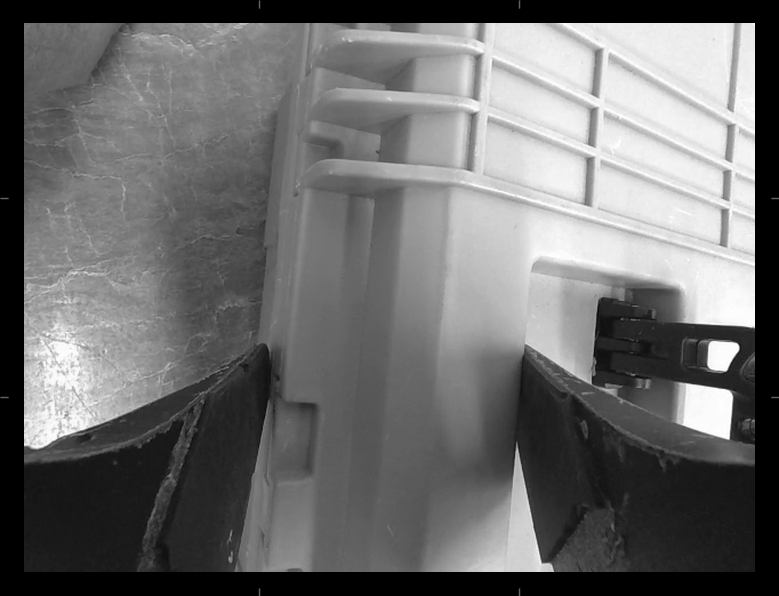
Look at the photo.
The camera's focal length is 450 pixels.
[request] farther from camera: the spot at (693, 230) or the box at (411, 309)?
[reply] spot at (693, 230)
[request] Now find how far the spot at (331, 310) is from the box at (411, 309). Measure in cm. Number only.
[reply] 2.6
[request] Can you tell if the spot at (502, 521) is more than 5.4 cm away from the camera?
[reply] yes
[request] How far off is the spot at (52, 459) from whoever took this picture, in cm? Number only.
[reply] 6.0
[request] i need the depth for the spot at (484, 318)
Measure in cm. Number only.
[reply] 12.3
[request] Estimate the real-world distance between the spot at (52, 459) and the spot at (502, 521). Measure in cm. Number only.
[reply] 11.0
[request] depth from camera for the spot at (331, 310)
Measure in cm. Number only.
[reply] 13.0
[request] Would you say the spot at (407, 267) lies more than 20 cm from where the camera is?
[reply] no
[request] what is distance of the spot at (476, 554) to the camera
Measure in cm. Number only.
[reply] 12.2
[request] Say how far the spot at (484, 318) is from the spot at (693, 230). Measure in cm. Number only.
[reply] 11.3
